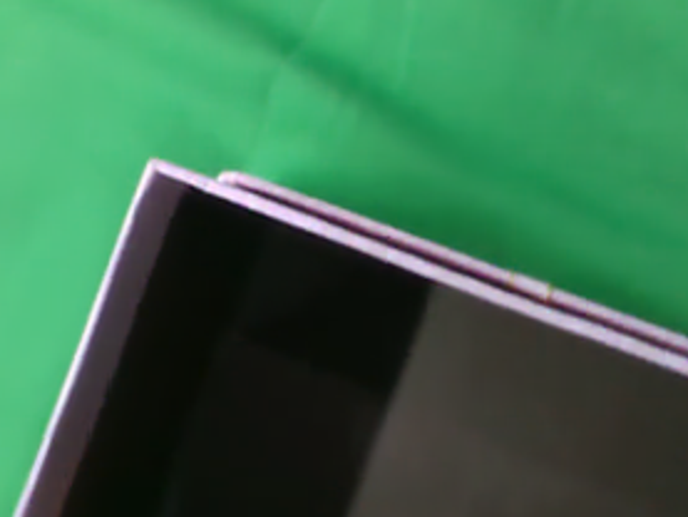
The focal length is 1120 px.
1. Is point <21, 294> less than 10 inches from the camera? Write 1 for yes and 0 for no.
0
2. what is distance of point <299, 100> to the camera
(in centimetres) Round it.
29 centimetres
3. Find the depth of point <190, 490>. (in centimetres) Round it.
29 centimetres
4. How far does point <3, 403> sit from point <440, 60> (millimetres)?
149 millimetres
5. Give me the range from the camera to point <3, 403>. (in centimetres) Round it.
30 centimetres
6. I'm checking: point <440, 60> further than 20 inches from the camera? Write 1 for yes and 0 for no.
0
